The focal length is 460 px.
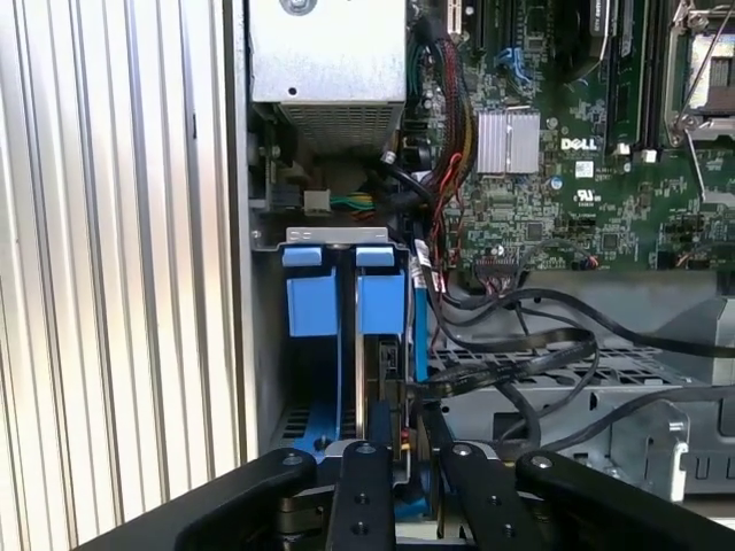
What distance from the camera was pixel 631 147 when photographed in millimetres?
315

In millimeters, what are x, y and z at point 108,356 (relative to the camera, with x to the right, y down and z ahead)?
(-202, 59, 354)

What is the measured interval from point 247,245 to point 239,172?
2.9cm

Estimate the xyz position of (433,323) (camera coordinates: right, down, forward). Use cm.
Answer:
(5.2, 3.2, 35.3)

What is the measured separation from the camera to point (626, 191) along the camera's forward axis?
0.336 meters

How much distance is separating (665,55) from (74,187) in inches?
17.38

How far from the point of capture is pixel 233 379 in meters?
0.363

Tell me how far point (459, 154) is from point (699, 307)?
7.15 inches

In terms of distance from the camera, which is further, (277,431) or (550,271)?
(550,271)

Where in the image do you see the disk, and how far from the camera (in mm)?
(380, 303), 203 mm

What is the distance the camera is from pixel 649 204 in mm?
336

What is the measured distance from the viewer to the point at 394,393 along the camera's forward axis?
0.214 meters

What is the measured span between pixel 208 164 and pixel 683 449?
34.1 cm

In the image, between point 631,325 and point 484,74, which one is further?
point 631,325

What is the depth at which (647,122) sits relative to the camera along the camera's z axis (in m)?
0.316

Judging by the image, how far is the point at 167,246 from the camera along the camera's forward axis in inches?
13.65

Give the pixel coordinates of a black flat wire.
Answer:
(516, 344)

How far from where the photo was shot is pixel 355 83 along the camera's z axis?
182mm

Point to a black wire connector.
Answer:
(404,396)

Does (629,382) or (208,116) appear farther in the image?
(208,116)
